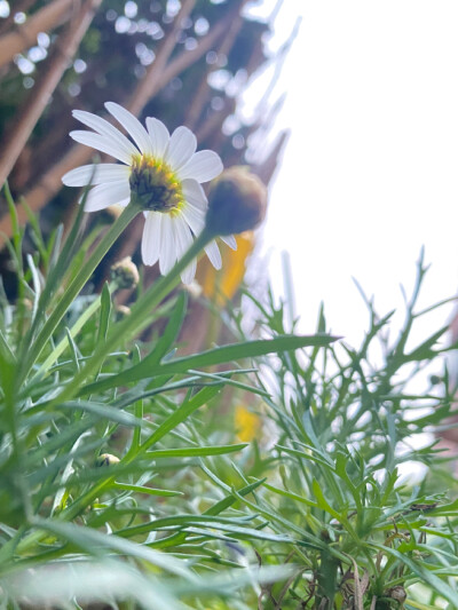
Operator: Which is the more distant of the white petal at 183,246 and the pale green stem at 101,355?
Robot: white petal
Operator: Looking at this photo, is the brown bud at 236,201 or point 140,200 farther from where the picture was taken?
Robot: point 140,200
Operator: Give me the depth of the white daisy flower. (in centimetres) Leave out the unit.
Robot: 16.8
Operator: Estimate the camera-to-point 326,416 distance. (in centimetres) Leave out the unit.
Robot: 22.4
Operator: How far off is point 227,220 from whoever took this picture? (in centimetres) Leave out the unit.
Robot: 13.7
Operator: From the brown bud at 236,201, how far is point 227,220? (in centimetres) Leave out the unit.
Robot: 0.3
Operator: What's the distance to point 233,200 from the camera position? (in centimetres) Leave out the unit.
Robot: 13.7
